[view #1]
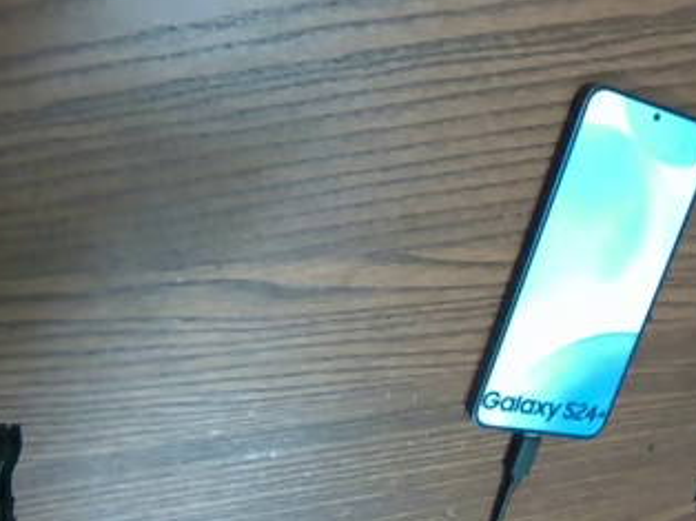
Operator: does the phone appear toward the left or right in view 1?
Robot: Right.
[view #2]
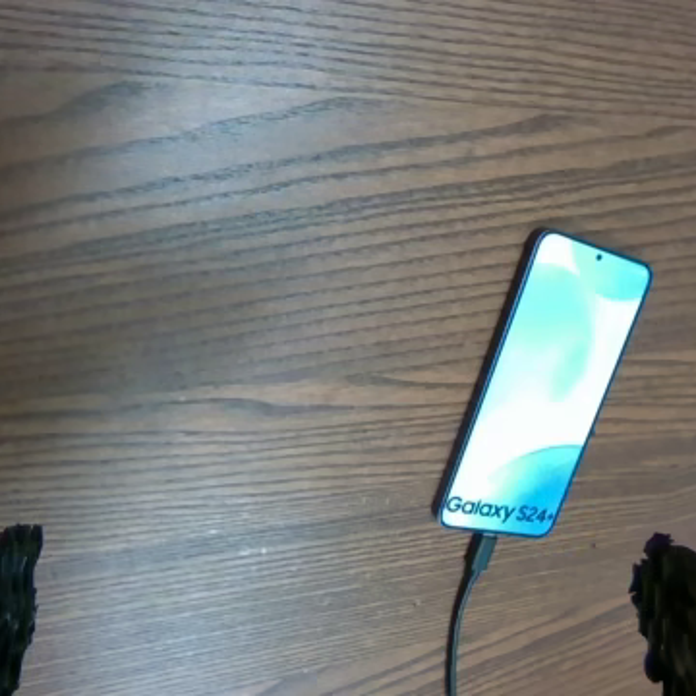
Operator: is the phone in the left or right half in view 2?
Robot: Right.
